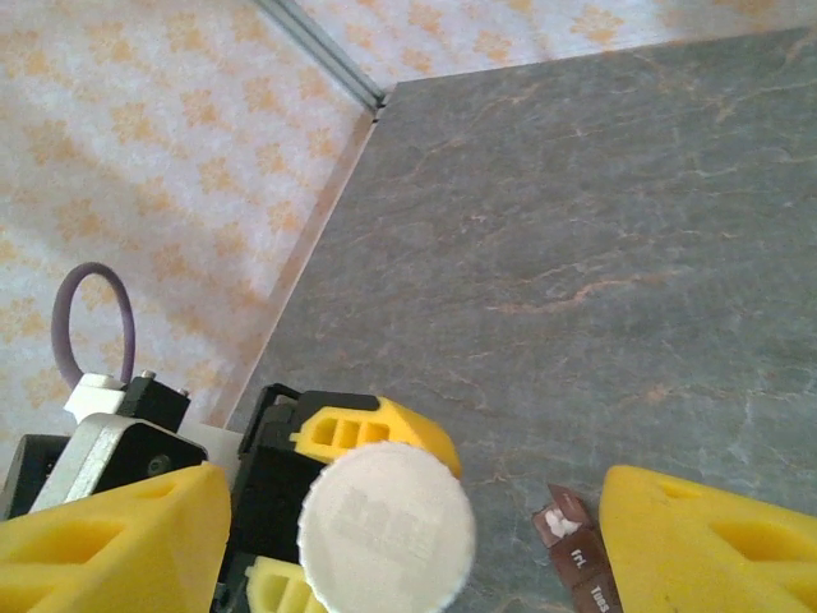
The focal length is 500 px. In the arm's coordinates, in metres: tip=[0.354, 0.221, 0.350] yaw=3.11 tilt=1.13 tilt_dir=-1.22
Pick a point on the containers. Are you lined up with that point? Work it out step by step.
Containers: pixel (571, 538)
Spot straight below the gripper: (735, 566)
Error right in the picture: about -0.098 m
Error up in the picture: about 0.021 m
Picture right, in the arm's axes = (cos(yaw), sin(yaw)) = (cos(3.11), sin(3.11)) = (-1.000, 0.032)
Picture up, in the arm's axes = (-sin(yaw), cos(yaw)) = (-0.032, -1.000)
Move = error right * picture right + error up * picture up = -0.098 * (-1.000, 0.032) + 0.021 * (-0.032, -1.000) = (0.097, -0.024) m
Goal = tip + move = (0.354, 0.221) + (0.097, -0.024) = (0.451, 0.197) m
Distance to move = sqrt(0.097^2 + (-0.024)^2) = 0.100 m
Lined up (within 0.02 m)? 0.100 >= 0.02, so no
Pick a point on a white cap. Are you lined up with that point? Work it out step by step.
White cap: pixel (386, 529)
Spot straight below the gripper: (735, 566)
Error right in the picture: about -0.022 m
Error up in the picture: about -0.004 m
Picture right, in the arm's axes = (cos(yaw), sin(yaw)) = (cos(3.11), sin(3.11)) = (-1.000, 0.032)
Picture up, in the arm's axes = (-sin(yaw), cos(yaw)) = (-0.032, -1.000)
Move = error right * picture right + error up * picture up = -0.022 * (-1.000, 0.032) + (-0.004) * (-0.032, -1.000) = (0.022, 0.003) m
Goal = tip + move = (0.354, 0.221) + (0.022, 0.003) = (0.376, 0.224) m
Distance to move = sqrt(0.022^2 + 0.003^2) = 0.022 m
Lined up (within 0.02 m)? 0.022 >= 0.02, so no
